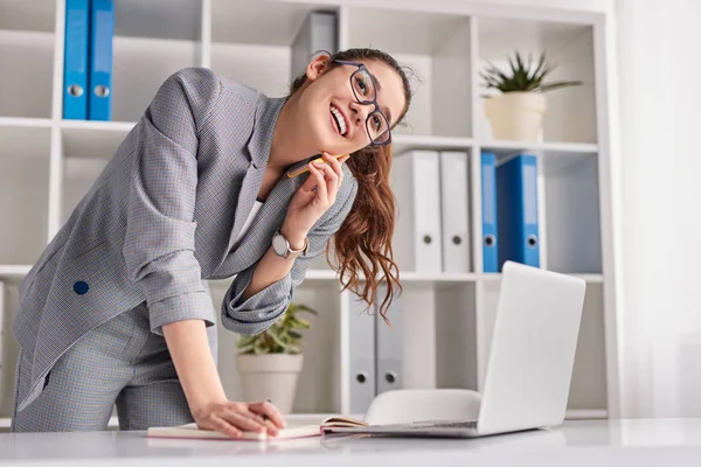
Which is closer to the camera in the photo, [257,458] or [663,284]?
[257,458]

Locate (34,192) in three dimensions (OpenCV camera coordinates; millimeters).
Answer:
(-933, -122, 2523)

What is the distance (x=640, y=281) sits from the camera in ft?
8.41

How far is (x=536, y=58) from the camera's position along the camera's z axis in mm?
2883

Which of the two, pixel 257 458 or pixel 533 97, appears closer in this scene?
pixel 257 458

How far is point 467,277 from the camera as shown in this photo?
2.44 m

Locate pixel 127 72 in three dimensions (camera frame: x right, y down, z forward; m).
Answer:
(-0.68, -0.49, 2.61)

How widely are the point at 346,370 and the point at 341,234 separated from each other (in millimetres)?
802

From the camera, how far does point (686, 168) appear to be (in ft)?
8.28

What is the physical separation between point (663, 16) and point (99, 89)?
1.67 metres

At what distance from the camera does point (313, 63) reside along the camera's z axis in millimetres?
1468

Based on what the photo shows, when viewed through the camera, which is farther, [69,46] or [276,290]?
[69,46]

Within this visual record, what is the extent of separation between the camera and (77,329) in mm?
1295

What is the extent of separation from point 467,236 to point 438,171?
8.3 inches

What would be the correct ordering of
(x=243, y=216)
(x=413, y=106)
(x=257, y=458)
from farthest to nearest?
(x=413, y=106) → (x=243, y=216) → (x=257, y=458)

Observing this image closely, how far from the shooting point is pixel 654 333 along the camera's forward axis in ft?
8.30

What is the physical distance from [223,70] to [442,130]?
716 mm

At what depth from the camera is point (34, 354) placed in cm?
135

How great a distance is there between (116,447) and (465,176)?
190 centimetres

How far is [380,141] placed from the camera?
1.42 meters

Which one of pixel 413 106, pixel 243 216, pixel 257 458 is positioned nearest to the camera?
pixel 257 458

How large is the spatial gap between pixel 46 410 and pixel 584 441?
920 mm

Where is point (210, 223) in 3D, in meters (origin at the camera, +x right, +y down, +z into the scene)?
(-0.22, -0.02, 1.34)
